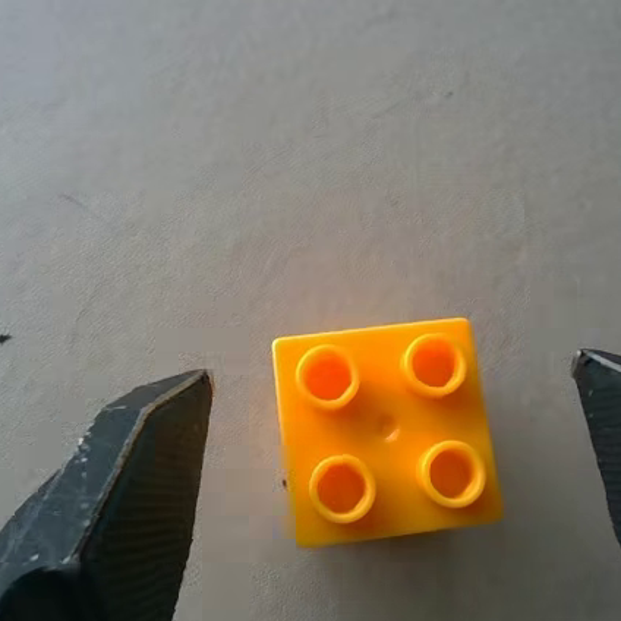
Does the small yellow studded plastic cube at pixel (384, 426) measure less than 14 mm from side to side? nope
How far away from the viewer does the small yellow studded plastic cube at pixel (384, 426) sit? approx. 9.2 cm
